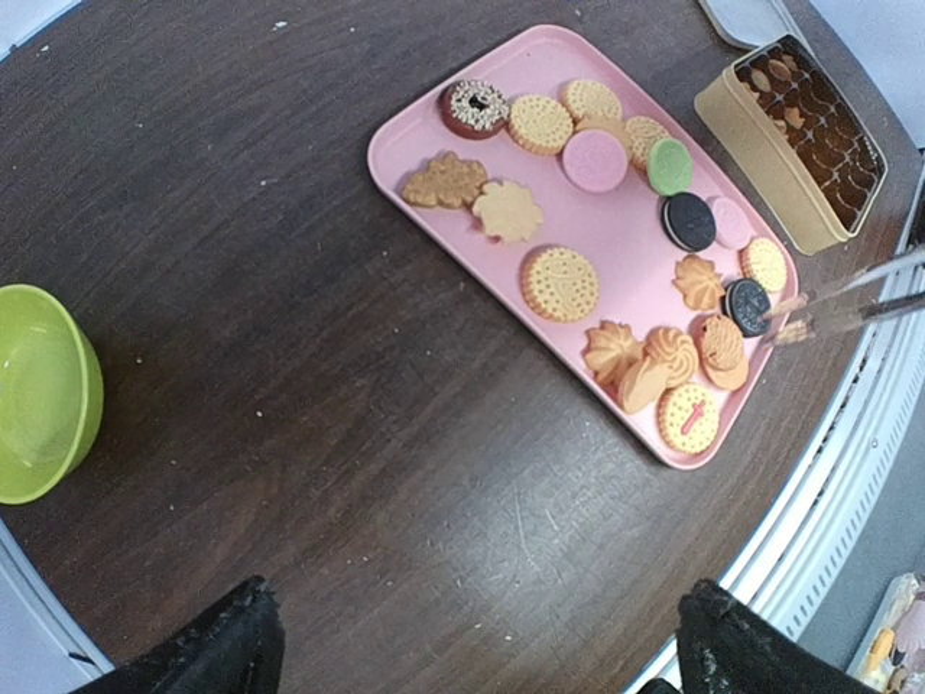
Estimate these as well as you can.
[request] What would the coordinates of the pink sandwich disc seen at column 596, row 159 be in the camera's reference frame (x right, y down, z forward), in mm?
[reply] (83, -137, 305)
